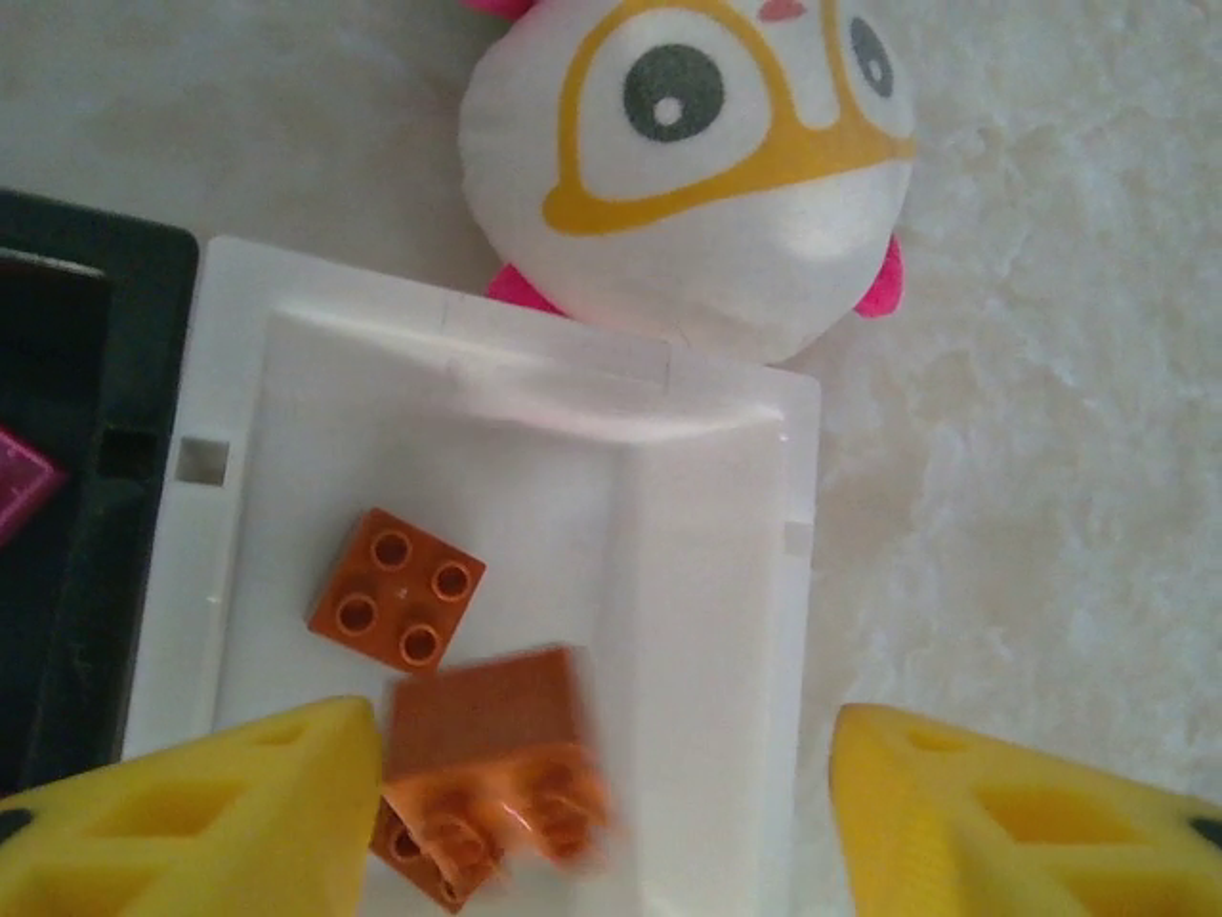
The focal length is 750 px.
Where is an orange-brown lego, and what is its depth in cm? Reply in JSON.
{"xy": [396, 597], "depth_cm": 17.6}
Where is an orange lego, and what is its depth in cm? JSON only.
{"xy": [392, 845], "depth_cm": 16.9}
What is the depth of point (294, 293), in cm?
11.8
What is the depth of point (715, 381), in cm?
15.1
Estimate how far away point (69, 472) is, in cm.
15.9
